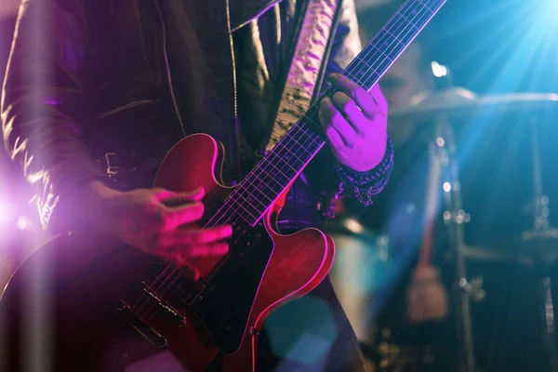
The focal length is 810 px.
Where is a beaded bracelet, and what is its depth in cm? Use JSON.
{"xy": [368, 178], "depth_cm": 108.2}
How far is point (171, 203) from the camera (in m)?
0.999
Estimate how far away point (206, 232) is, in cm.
99.1
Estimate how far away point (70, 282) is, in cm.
96.3
